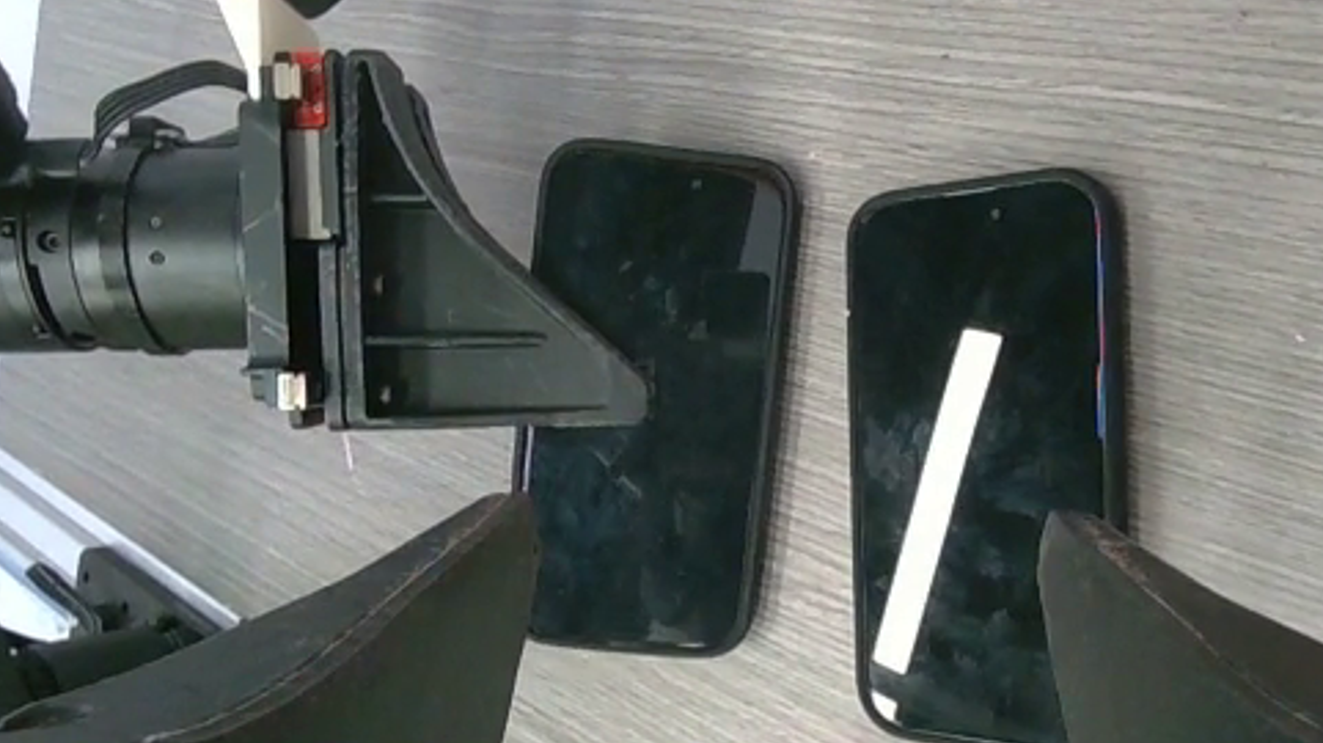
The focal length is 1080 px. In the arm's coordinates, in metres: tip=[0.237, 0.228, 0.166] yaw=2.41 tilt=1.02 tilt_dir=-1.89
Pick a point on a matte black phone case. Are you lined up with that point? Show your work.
Matte black phone case: pixel (738, 163)
Going straight down, the gripper lands at: (1110, 494)
Offset right in the image ≈ -0.109 m
Offset up in the image ≈ 0.096 m
Image right, in the arm's axes = (cos(yaw), sin(yaw)) = (cos(2.41), sin(2.41)) = (-0.744, 0.668)
Image up, in the arm's axes = (-sin(yaw), cos(yaw)) = (-0.668, -0.744)
Move = offset right · image right + offset up · image up = -0.109 · (-0.744, 0.668) + 0.096 · (-0.668, -0.744) = (0.017, -0.144) m
Goal = tip + move = (0.237, 0.228) + (0.017, -0.144) = (0.254, 0.084) m
Distance to move = √(0.017² + (-0.144)²) = 0.145 m
Lined up (within 0.02 m)? 0.145 ≥ 0.02, so no
